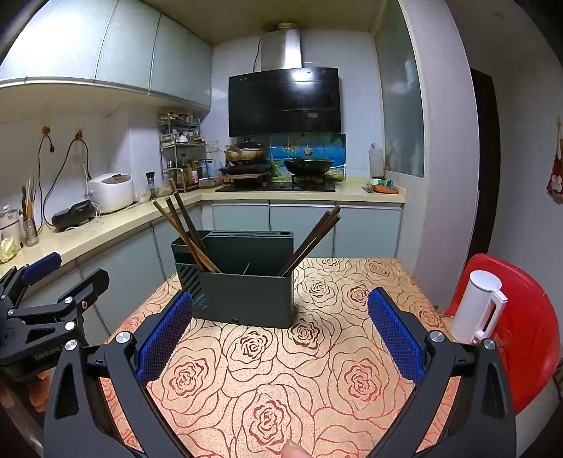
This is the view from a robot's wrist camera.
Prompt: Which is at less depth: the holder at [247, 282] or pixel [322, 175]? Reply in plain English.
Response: The holder at [247, 282], I think.

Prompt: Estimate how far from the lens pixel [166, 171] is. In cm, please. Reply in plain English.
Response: Close to 139 centimetres.

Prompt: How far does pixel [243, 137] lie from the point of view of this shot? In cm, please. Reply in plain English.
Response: Looks like 163 centimetres.

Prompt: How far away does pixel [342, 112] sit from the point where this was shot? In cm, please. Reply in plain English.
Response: Roughly 145 centimetres.

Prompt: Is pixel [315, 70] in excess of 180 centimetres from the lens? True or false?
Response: false

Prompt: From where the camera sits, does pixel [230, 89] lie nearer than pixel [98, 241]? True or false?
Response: false

